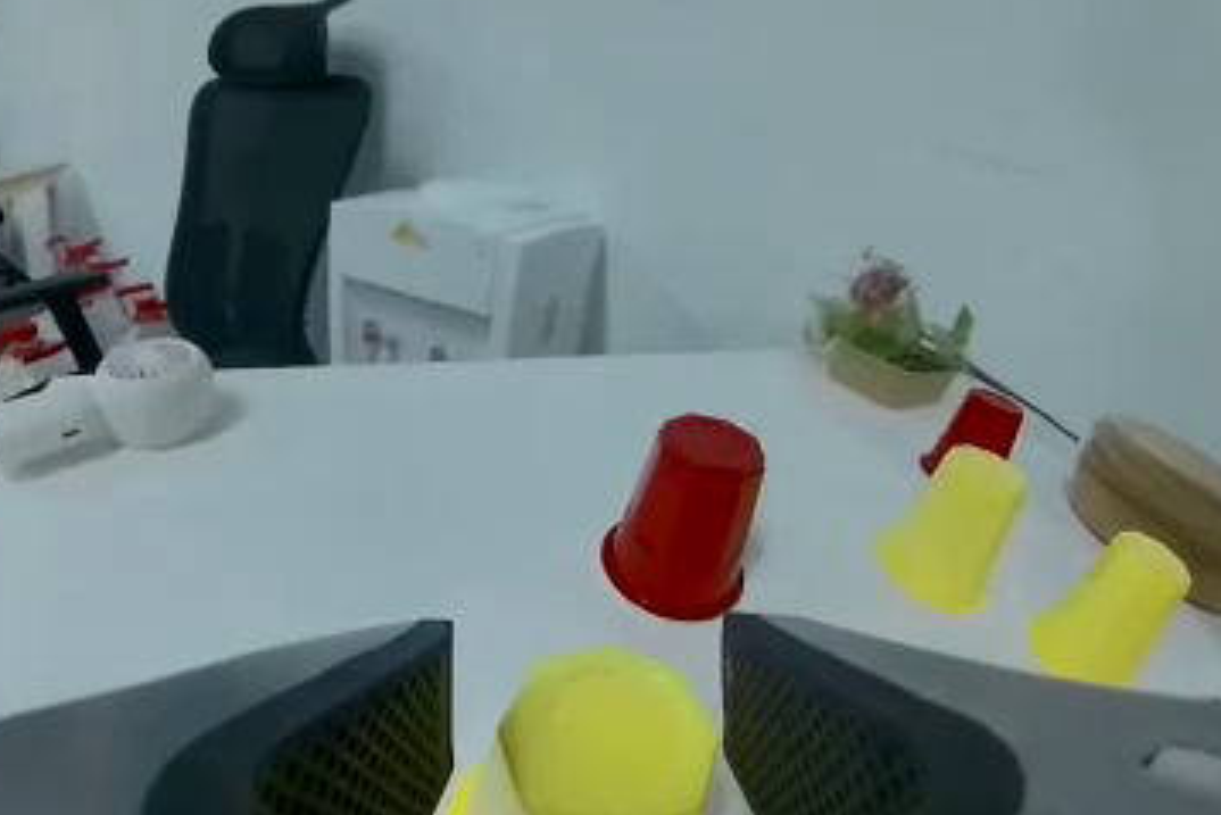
the red cup seen at (x=677, y=550) camera range = 8.6 inches
the red cup seen at (x=677, y=550) est. width = 2.2 inches
measured depth of the potted plant = 20.9 inches
true length of the red cup seen at (x=677, y=550) = 3.6 inches
camera range to the yellow cup seen at (x=939, y=550) = 9.6 inches
